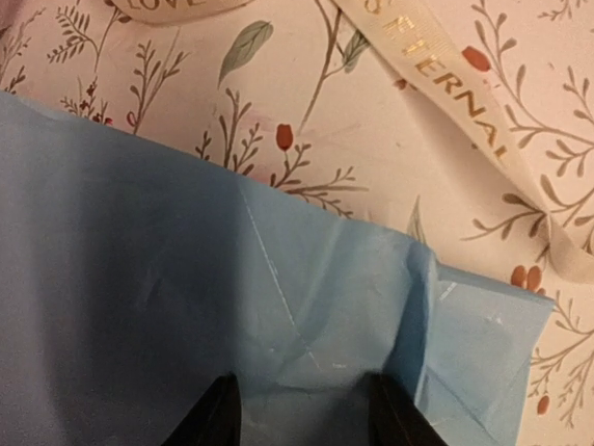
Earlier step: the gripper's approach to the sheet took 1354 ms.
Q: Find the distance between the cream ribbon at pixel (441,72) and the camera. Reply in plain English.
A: Around 101 mm.
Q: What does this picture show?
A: A dark two-fingered gripper is over a creased blue sheet lying on a pale surface with a floral pattern, with cream ribbon nearby.
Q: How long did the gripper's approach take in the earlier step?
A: 1354 ms
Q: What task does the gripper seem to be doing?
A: Handling or folding a blue sheet
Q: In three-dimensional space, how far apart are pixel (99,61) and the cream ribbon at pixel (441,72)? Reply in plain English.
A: My estimate is 128 mm.
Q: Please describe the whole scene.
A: A smooth, creased blue sheet covers much of the lower part of the view, with a fold near its right side and two dark gripper fingers at the bottom edge. Behind it is a pale pinkish surface patterned with leafy sprigs and small red buds. Cream ribbon with gold lettering lies across the top and right.
